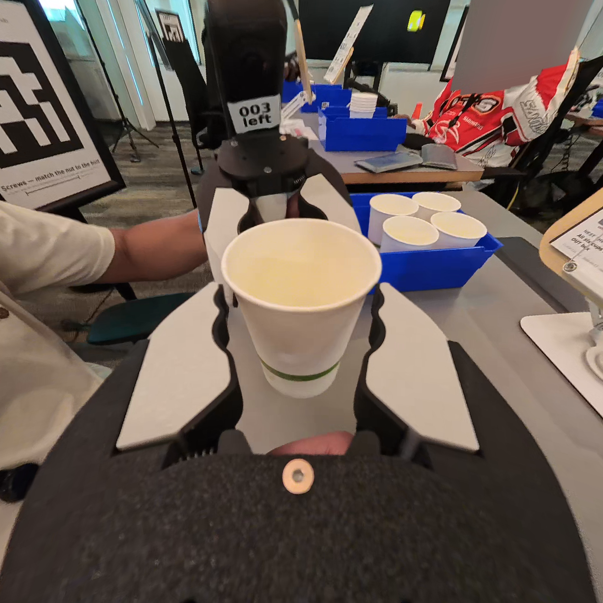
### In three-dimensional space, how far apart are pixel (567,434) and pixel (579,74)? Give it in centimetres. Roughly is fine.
150 centimetres

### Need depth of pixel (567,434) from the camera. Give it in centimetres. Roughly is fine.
31 centimetres

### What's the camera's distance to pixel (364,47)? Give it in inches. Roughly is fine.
119 inches

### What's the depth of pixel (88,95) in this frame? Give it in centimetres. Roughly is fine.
338 centimetres

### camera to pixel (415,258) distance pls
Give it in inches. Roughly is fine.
16 inches

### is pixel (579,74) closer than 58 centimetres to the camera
No

